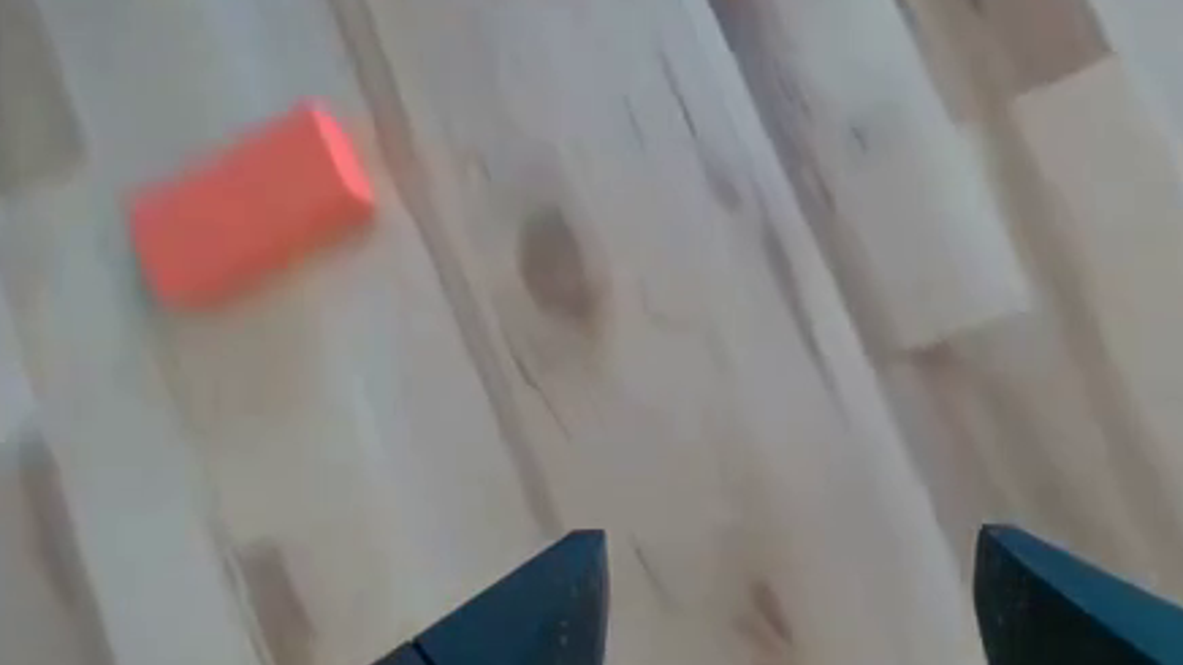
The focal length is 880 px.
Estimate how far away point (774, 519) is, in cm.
22.2
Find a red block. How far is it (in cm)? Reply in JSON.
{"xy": [242, 199], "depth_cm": 23.1}
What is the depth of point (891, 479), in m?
0.220
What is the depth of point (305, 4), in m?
0.251
